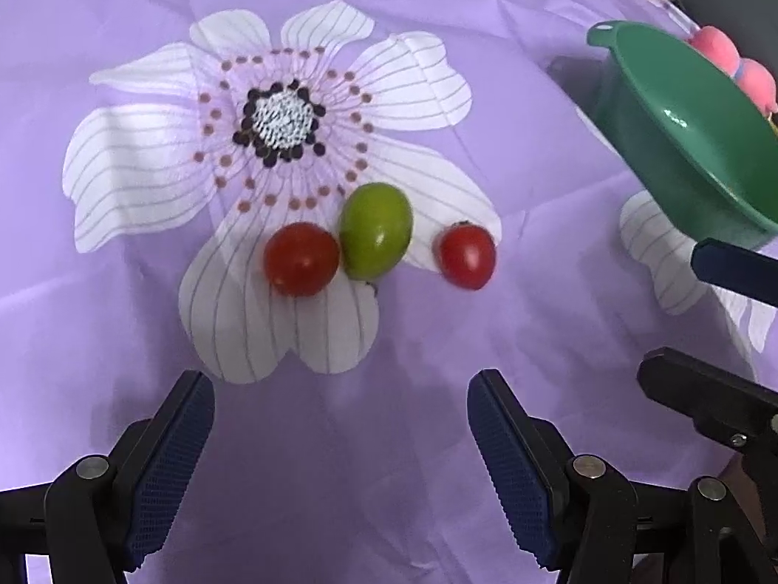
If the photo were flipped horizontally, which side would the smooth purple cloth at (54, 135) be on, left or right? right
If the dark red tomato at (301, 259) drifted to the left in the image, would it gain clearance from the smaller red tomato at (465, 248)? yes
